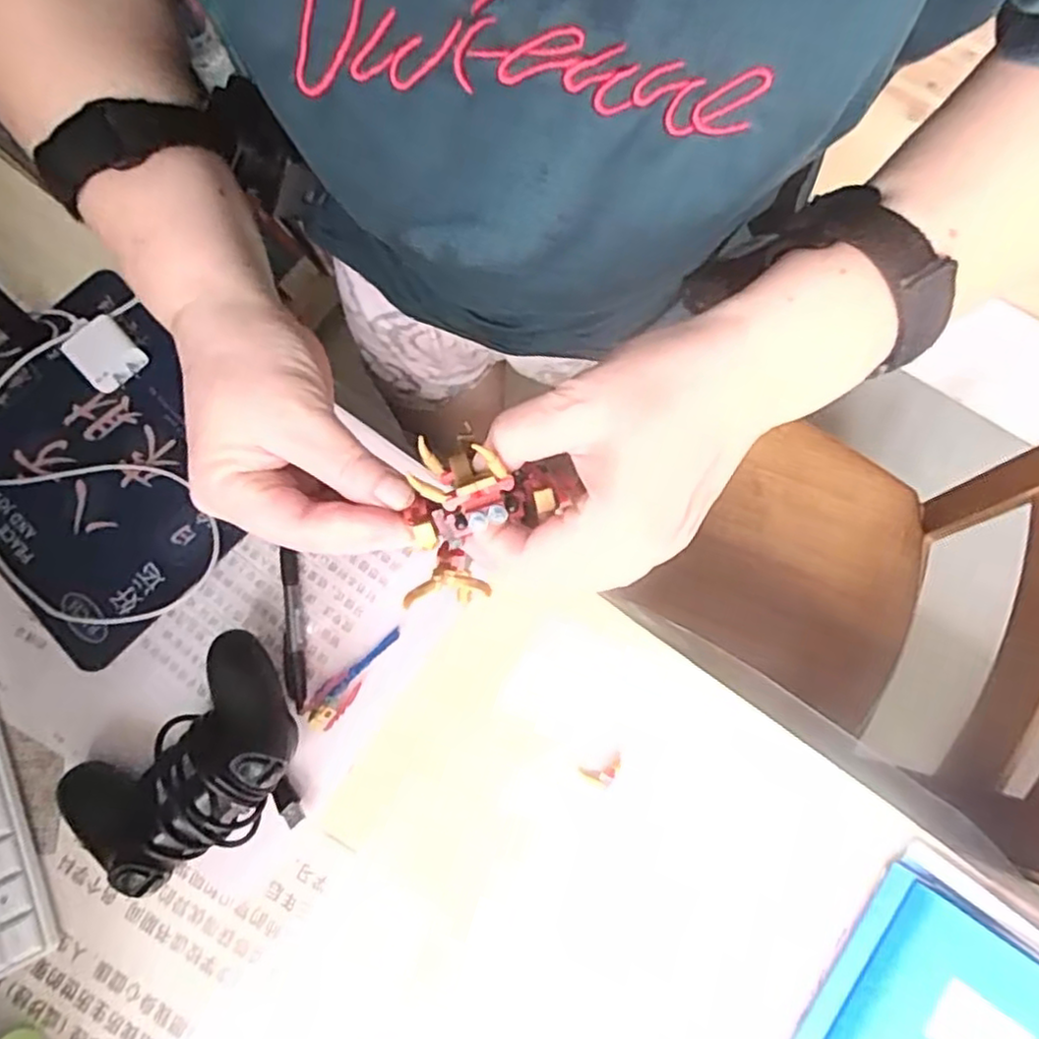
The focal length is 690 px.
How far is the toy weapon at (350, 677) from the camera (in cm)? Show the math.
Edges: (397, 625), (309, 726)
Actual size ≈ 8.8 cm
Apparent size = √((397 − 309)² + (726 − 625)²) = 134 px
Depth = focal length × actual size / apparent size = 690 × 8.8 / 134 = 45.3 cm
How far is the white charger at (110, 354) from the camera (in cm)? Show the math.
Edges: (78, 325), (128, 380)
Actual size ≈ 5.7 cm
Apparent size = √((128 − 78)² + (380 − 325)²) = 74 px
Depth = focal length × actual size / apparent size = 690 × 5.7 / 74 = 53.1 cm
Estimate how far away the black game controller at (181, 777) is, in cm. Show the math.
Edges: (89, 854), (282, 680)
Actual size ≈ 16.0 cm
Apparent size = √((282 − 89)² + (854 − 680)²) = 260 px
Depth = focal length × actual size / apparent size = 690 × 16.0 / 260 = 42.5 cm
